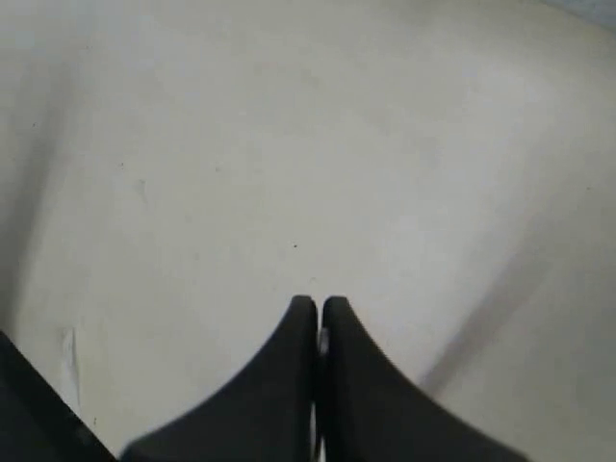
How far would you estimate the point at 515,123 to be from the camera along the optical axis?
0.193m

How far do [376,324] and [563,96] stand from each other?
0.405 feet

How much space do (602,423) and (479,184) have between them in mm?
101

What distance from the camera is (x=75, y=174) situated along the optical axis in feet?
1.069

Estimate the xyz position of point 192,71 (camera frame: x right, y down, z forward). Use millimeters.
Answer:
(-66, -80, 273)

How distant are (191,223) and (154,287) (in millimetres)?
50

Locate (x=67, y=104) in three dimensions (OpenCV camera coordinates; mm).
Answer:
(-163, -73, 327)

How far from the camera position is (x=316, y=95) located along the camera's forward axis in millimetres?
235

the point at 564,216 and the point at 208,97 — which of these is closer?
the point at 564,216

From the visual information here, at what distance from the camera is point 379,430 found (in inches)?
2.41

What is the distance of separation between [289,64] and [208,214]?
3.71 inches

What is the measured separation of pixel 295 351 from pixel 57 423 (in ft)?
1.305

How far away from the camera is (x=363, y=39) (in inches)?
8.77

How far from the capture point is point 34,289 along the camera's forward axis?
0.355m

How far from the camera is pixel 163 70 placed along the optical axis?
0.283 m

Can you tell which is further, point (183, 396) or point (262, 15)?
point (183, 396)

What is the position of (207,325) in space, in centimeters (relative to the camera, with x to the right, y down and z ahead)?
(-5.7, 6.5, 27.3)

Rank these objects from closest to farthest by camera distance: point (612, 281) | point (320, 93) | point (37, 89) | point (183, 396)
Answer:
point (612, 281)
point (320, 93)
point (183, 396)
point (37, 89)

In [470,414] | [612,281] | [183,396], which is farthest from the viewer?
[183,396]

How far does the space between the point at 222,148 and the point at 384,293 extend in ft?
0.389

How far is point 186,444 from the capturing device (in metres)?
0.055

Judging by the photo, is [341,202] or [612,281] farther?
[341,202]

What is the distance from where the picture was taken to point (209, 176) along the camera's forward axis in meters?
0.269
